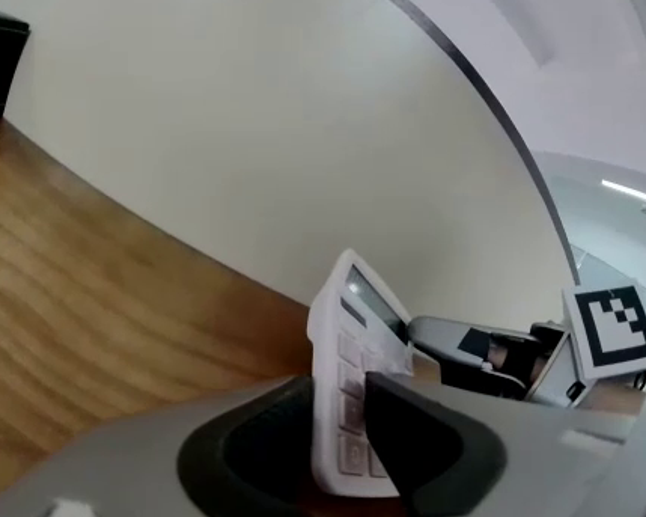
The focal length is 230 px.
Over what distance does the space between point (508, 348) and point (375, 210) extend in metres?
0.147

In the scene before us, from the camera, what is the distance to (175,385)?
90 mm

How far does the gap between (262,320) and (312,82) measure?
173mm

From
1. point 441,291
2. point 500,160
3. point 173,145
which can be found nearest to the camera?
point 173,145

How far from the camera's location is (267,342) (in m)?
0.147

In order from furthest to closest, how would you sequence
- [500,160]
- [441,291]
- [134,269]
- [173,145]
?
[441,291], [500,160], [173,145], [134,269]

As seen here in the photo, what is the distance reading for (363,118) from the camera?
15.0cm

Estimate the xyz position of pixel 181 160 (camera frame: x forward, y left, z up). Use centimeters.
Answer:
(15.1, 10.6, 7.3)

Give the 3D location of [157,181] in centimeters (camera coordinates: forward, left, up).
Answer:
(15.4, 12.9, 6.0)

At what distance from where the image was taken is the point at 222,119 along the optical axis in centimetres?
14.3

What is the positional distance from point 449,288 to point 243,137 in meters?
0.240

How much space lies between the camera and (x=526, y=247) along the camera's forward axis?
213 mm

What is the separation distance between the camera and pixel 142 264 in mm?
131

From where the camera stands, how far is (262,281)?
197mm

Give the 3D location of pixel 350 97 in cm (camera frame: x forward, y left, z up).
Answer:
(14.4, -1.7, 11.6)

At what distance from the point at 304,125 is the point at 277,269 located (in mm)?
115

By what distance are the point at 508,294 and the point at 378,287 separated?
0.736 feet

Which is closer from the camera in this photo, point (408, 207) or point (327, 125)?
point (327, 125)

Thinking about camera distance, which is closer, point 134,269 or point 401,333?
point 134,269

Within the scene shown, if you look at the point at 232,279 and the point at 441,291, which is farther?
the point at 441,291

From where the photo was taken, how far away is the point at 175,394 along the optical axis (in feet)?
0.283

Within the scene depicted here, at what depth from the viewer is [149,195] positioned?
15.8 cm

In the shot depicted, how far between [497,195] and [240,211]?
236 millimetres
